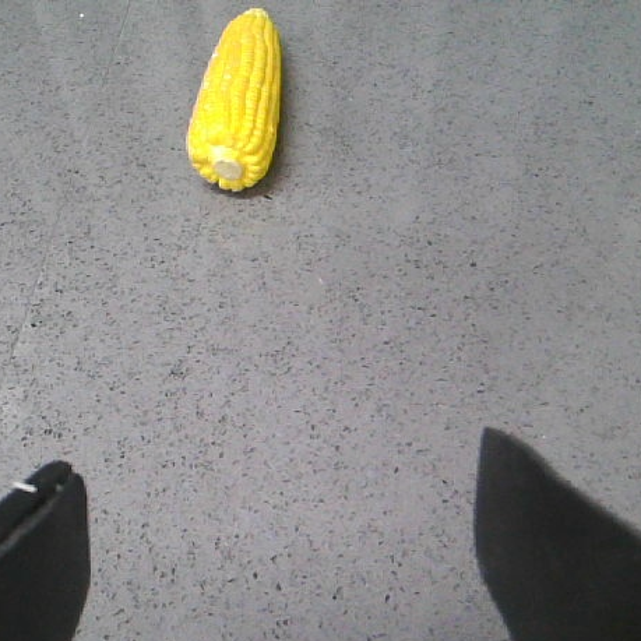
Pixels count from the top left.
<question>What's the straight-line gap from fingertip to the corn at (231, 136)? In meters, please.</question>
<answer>0.304</answer>
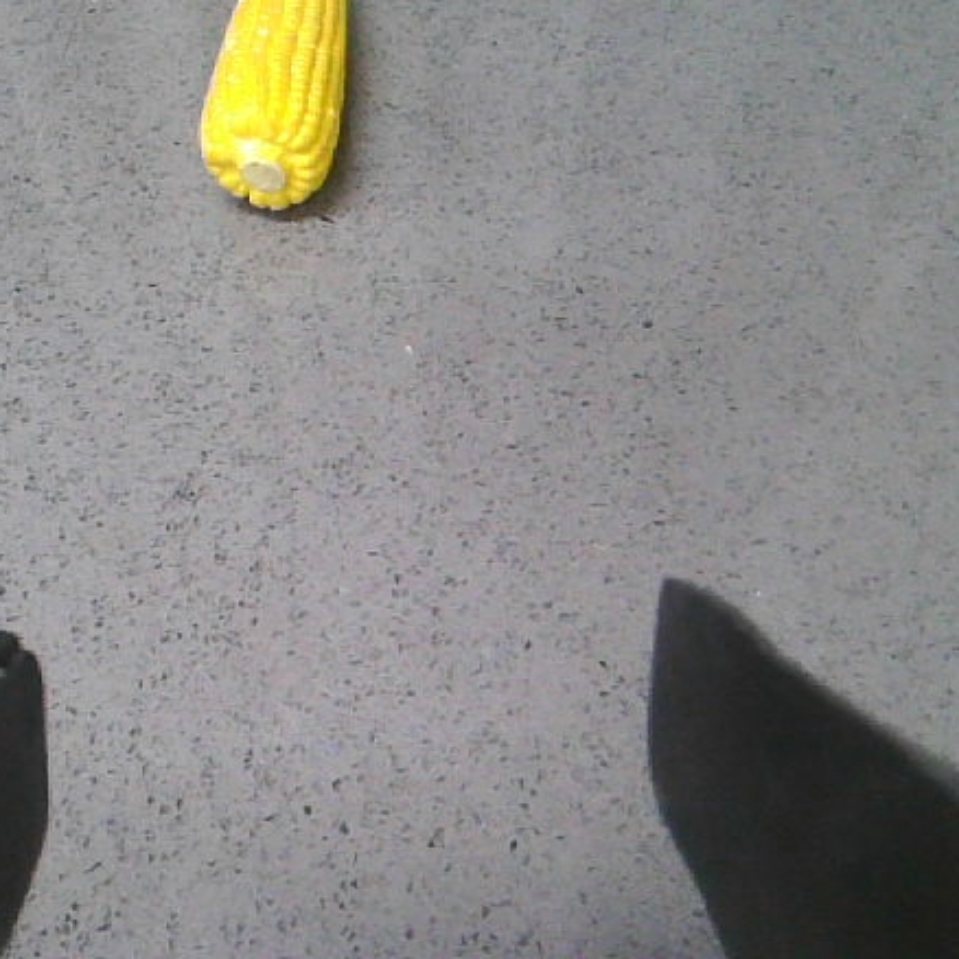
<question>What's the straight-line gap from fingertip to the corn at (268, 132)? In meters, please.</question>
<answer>0.304</answer>
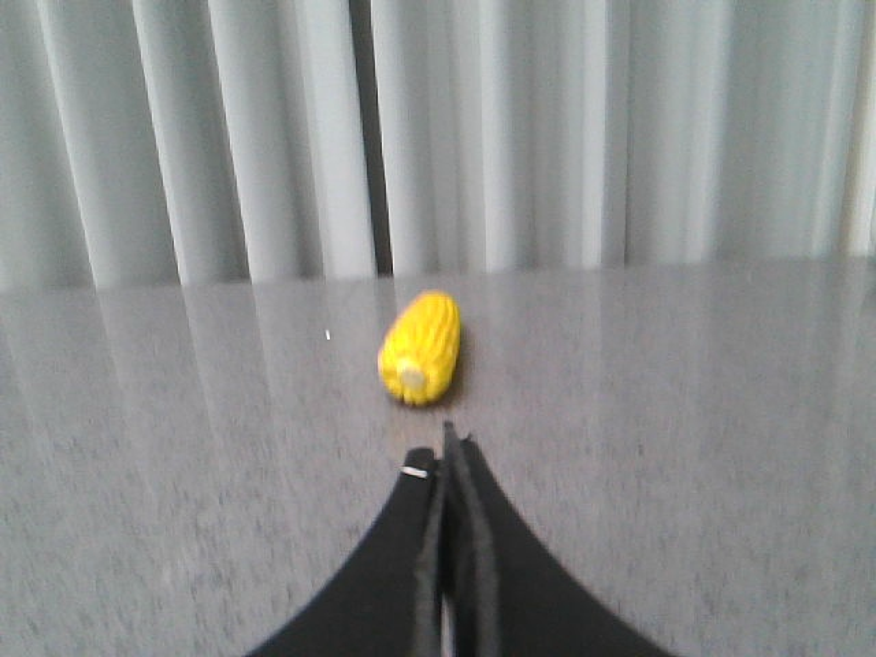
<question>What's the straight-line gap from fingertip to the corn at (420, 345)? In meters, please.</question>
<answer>0.334</answer>
